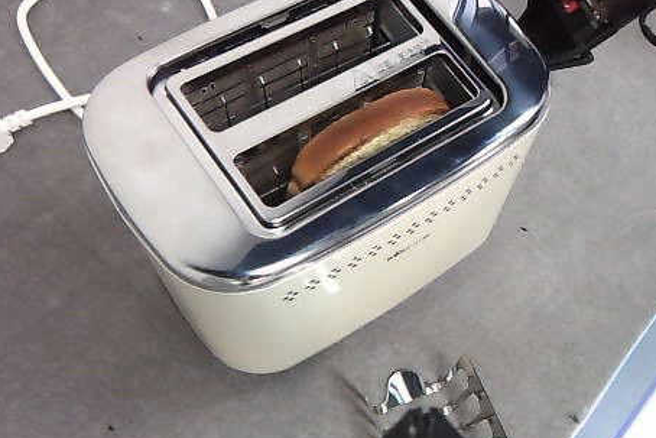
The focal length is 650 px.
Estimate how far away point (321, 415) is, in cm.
47.1
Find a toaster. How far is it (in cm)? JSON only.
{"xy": [312, 260], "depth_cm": 32.6}
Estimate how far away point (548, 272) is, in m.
0.54
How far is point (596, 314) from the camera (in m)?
0.53
